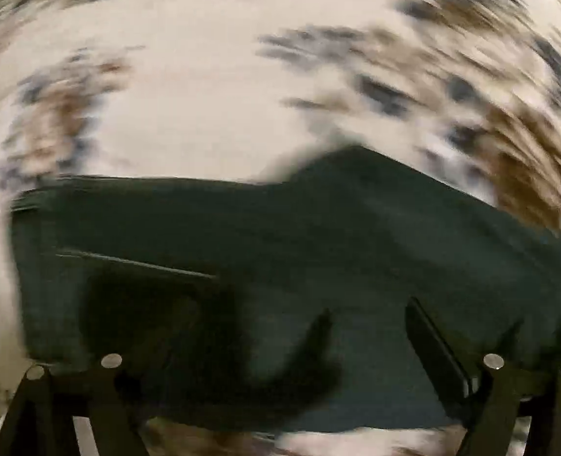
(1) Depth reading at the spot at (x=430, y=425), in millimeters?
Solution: 190
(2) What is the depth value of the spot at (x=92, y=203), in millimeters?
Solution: 206
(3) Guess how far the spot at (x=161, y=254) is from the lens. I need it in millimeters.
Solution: 199
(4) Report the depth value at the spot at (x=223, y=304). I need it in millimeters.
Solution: 195
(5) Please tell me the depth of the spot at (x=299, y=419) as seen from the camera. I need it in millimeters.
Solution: 190
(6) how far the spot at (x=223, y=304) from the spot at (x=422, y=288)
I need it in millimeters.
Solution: 139
